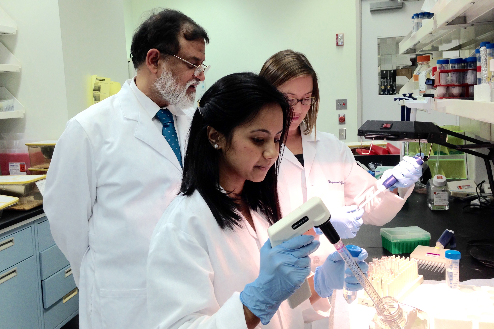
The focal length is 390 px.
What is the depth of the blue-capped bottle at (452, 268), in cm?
133.1
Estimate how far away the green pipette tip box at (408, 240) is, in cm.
172.9
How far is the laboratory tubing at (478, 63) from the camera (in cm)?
140.6
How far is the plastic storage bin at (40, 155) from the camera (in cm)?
285.4
